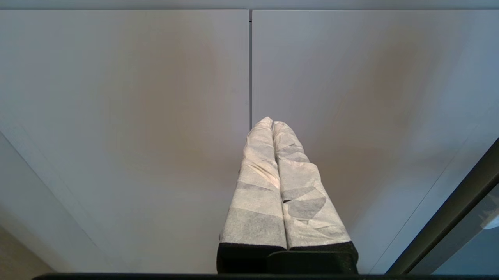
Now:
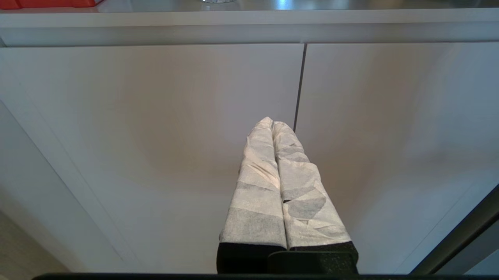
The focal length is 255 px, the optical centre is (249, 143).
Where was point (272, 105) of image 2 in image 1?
[219, 77]
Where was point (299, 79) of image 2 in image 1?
[244, 49]
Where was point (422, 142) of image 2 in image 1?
[382, 121]
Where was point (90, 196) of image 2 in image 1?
[49, 174]
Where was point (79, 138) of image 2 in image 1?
[29, 111]
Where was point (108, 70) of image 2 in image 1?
[48, 38]
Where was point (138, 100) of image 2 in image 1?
[82, 70]
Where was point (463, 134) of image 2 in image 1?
[424, 113]
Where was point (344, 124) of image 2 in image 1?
[297, 100]
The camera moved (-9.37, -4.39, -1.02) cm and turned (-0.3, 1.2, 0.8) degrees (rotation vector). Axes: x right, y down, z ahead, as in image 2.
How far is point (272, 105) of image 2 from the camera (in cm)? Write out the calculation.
Match in image 1: (219, 77)
Lens distortion: small
Corrected for the turn = (219, 77) rotated by (0.3, -1.2, -0.8) degrees = (213, 76)
Disparity in x = 213 - 272 = -59 px
Pixels from centre = 213 - 249 = -36 px
Depth = (focal length * move right - pixels from centre * move ahead) / disparity = (255 * (-9.37) - (-36) * (-1.02)) / (-59) = (-2389.35 - 36.72) / (-59) = -2426.07 / (-59) = 41.1 cm
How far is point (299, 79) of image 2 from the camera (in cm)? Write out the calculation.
Match in image 1: (244, 49)
Lens distortion: small
Corrected for the turn = (244, 49) rotated by (0.3, -1.2, -0.8) degrees = (237, 48)
Disparity in x = 237 - 299 = -62 px
Pixels from centre = 237 - 249 = -12 px
Depth = (focal length * move right - pixels from centre * move ahead) / disparity = (255 * (-9.37) - (-12) * (-1.02)) / (-62) = (-2389.35 - 12.24) / (-62) = -2401.59 / (-62) = 38.7 cm
